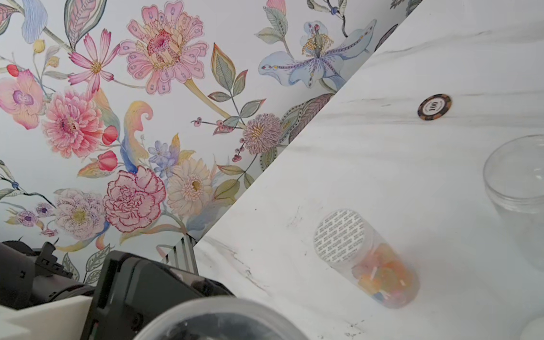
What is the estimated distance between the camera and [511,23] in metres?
0.490

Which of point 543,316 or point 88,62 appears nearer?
point 543,316

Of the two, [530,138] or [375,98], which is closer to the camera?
[530,138]

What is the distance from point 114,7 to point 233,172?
378mm

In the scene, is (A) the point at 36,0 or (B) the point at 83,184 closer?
(A) the point at 36,0

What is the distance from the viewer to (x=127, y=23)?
1.760 ft

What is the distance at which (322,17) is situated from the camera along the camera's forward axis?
662 mm

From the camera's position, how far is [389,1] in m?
0.694

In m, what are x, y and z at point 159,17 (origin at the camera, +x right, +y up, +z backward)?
(-0.198, 0.245, -0.553)

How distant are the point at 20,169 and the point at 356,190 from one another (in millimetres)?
613

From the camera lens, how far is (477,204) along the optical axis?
0.384 metres

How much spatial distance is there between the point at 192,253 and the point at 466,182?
52.0 centimetres

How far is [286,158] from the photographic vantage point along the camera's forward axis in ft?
2.143

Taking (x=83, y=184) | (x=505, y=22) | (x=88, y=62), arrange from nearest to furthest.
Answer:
(x=505, y=22), (x=88, y=62), (x=83, y=184)

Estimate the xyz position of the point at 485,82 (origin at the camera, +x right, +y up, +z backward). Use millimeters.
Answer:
(262, 100, -464)

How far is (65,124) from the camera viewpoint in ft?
1.836

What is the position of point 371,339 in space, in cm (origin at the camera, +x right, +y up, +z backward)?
(10.8, -17.8, -36.8)

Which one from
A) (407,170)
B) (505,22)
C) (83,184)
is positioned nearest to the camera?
(407,170)

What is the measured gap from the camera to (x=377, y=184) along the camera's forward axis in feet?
1.574

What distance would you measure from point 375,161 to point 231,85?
12.23 inches

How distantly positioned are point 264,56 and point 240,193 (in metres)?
0.287

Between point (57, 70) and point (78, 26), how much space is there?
8.0 centimetres

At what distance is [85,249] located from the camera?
26.66 inches
